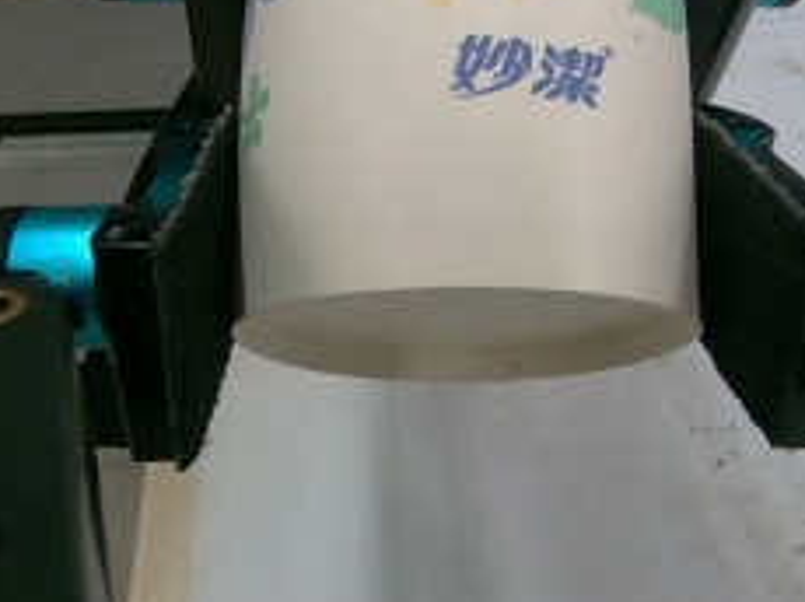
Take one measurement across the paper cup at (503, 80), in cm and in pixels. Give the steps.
Physical span ≈ 5.3 cm
Edges: (246, 80), (687, 80)
Span in pixels = 687 - 246 = 441 px
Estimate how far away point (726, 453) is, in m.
0.210
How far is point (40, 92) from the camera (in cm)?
169.3
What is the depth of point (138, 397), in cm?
8.0
